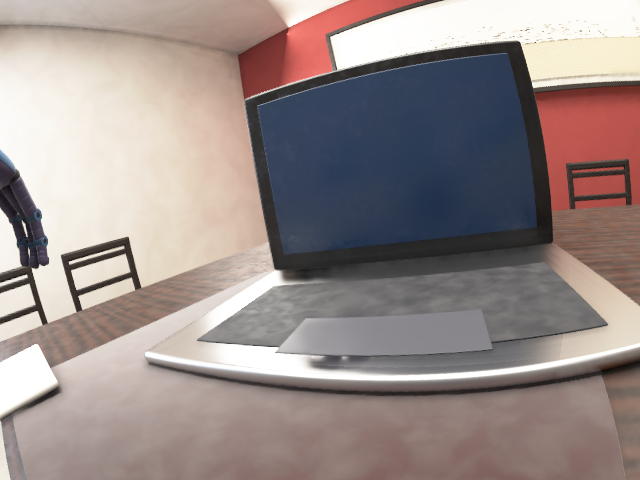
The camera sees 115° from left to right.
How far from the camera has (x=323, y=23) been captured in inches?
116.71

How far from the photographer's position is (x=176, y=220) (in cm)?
293.3

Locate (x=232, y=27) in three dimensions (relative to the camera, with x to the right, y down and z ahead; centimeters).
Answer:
(-97.9, -237.8, 291.9)

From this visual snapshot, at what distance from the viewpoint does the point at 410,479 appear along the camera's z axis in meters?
0.186

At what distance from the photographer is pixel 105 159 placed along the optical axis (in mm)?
2293

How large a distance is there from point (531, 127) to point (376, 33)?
2.694m

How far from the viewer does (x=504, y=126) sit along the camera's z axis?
1.918 ft

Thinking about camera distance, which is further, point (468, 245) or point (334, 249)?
point (334, 249)

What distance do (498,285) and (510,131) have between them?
1.179ft

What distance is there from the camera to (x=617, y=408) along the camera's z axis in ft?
0.545

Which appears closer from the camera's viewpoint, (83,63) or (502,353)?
(502,353)

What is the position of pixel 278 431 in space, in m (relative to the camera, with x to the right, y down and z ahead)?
(-0.041, 0.187, 0.271)

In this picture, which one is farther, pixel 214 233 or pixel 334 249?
pixel 214 233

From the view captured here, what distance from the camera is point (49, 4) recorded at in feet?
4.549

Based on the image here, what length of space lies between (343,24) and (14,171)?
3.499m

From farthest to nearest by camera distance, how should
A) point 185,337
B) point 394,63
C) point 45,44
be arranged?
1. point 45,44
2. point 394,63
3. point 185,337

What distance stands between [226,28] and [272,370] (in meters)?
3.721

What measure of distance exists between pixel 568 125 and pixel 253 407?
301.7 cm

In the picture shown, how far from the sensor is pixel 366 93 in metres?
0.675

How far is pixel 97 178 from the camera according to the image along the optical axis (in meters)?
2.233

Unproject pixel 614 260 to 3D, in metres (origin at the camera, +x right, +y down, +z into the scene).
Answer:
(0.612, 0.043, 0.460)

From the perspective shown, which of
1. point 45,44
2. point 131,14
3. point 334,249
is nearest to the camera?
point 334,249

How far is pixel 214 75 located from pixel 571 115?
149.98 inches
